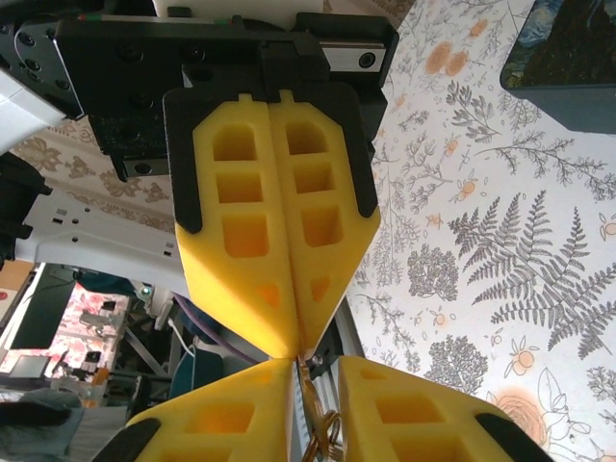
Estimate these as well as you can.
Find how much deeper the lit monitor at <82, 313> is than point <20, 51> in this image.
Answer:
326.5 centimeters
Find how much deeper point <154, 138> is than point <345, 399> in this image.
Answer:
4.8 centimeters
Find how much deeper point <454, 106> is than point <363, 236> in this image.
Answer:
30.1 centimeters
How far from the camera would you say point <192, 74> is?
Answer:
10.1 centimeters
How far does the camera sit from point <327, 176>?
Answer:
9.8 centimeters
Could you tell me how far apart the lit monitor at <82, 313> and point <363, 236> really are?
Answer:
402.8 centimeters
